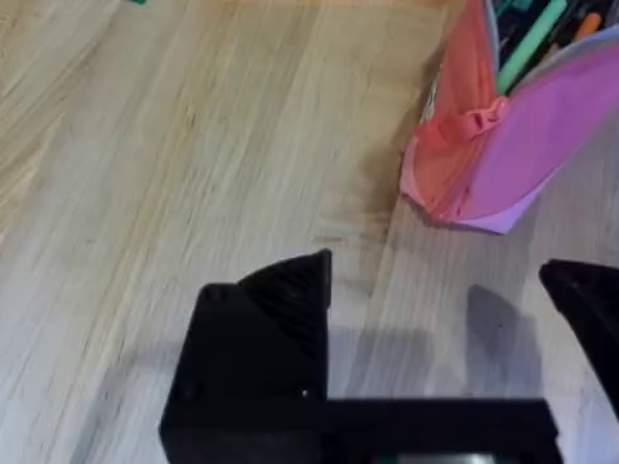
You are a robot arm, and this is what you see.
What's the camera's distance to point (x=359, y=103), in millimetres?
324 mm
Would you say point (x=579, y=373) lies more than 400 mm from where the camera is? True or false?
False
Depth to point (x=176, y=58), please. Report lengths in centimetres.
33.3 cm
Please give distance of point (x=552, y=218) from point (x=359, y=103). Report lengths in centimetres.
15.0 cm
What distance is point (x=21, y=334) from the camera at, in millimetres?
282 mm
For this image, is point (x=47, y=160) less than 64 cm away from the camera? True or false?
True
